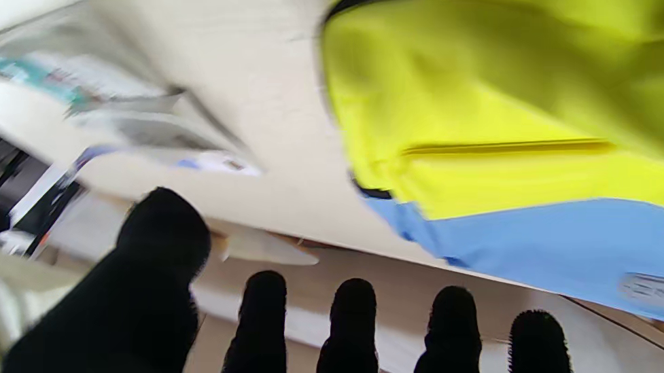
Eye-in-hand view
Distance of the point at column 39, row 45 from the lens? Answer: 403 mm
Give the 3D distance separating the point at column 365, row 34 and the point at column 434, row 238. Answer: 208 mm
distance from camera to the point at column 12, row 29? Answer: 417 mm
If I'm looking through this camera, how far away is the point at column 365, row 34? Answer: 178 mm
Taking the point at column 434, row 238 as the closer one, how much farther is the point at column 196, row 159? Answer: 164 mm
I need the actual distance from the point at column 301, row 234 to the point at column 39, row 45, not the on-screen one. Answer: 428 mm
